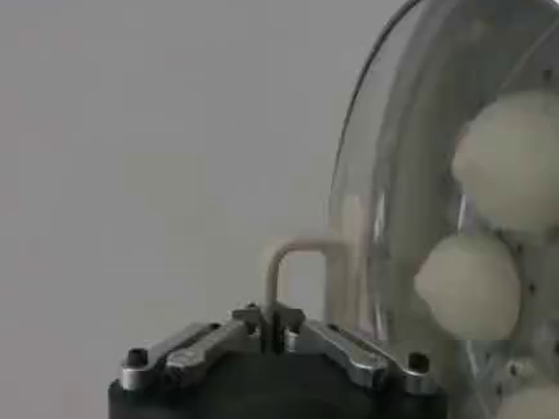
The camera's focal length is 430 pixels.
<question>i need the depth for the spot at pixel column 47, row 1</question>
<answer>Approx. 47.6 cm</answer>
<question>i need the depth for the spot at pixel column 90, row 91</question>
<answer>Approx. 48.4 cm</answer>
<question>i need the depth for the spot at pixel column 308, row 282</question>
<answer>Approx. 52.5 cm</answer>
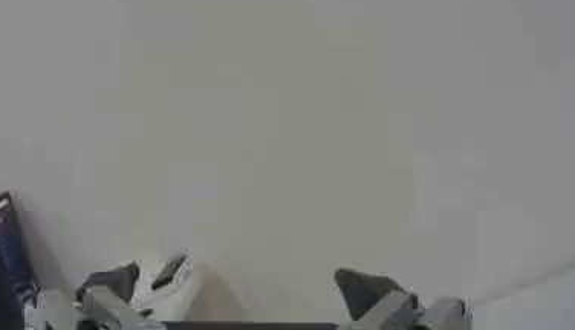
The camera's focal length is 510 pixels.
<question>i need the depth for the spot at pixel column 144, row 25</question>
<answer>Approx. 69.7 cm</answer>
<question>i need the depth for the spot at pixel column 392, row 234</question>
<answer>Approx. 73.0 cm</answer>
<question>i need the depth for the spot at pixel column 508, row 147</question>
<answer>Approx. 68.8 cm</answer>
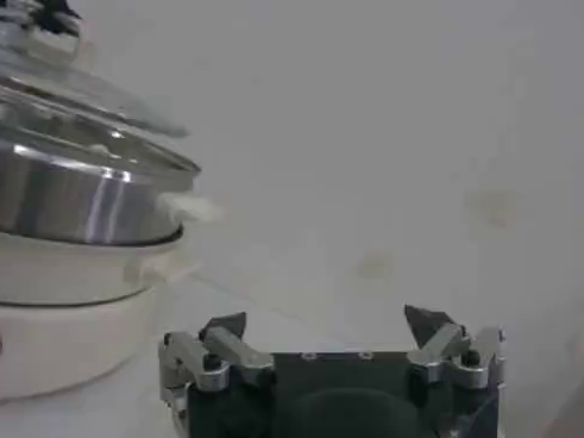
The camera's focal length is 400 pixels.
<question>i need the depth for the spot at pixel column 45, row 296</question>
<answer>Approx. 32.0 cm</answer>
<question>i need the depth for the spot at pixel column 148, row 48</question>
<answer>Approx. 72.4 cm</answer>
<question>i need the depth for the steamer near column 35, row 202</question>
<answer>Approx. 28.9 cm</answer>
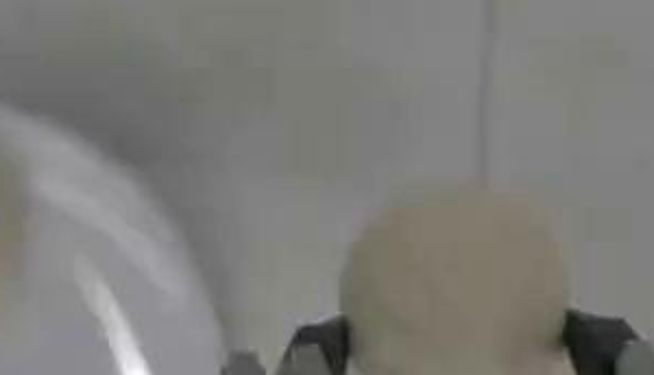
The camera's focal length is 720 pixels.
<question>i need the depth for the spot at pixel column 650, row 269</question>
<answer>Approx. 45.2 cm</answer>
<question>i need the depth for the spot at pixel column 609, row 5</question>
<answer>Approx. 44.9 cm</answer>
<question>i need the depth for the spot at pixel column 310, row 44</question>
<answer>Approx. 43.5 cm</answer>
